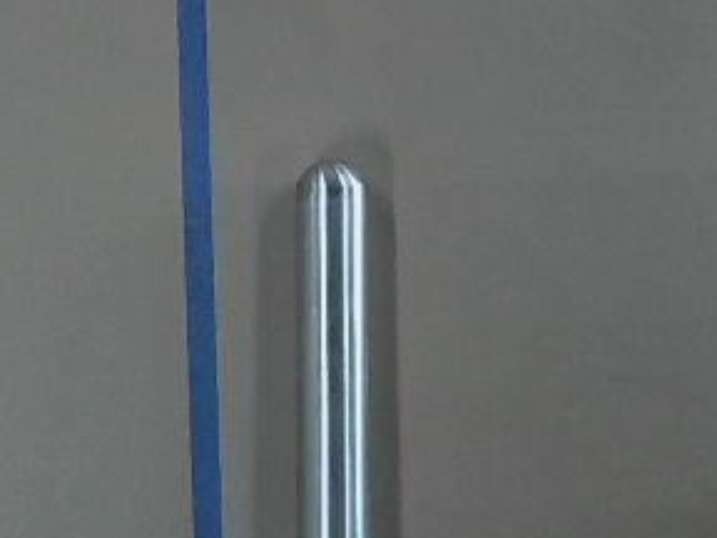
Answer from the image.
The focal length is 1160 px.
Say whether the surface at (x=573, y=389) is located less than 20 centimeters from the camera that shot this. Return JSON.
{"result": false}

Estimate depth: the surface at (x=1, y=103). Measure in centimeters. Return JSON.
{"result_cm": 37.8}

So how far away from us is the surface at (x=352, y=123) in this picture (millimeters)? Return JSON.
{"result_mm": 395}

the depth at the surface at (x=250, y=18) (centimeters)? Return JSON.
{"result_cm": 38.8}

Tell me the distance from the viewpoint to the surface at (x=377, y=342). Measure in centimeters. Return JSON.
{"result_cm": 40.1}

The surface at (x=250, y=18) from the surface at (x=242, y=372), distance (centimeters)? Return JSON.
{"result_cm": 12.0}

